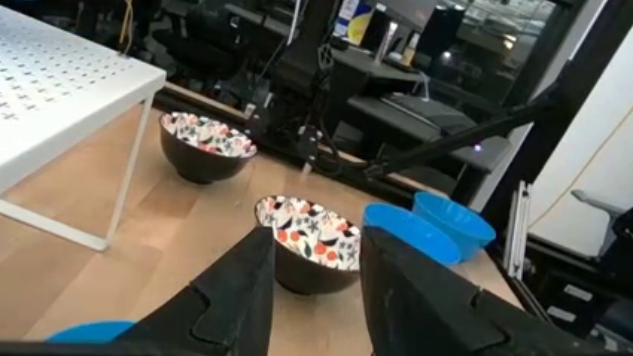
The floral mini bowl at 315,236 is to the right of the end effector, true? yep
How far is the floral mini bowl at 315,236 beyond where the jaws currently end, along the gripper axis, in inches? Round it. Use a full sentence. Moving straight along its axis, the tool tip reaches the level of the floral mini bowl at 315,236 after 14 inches.
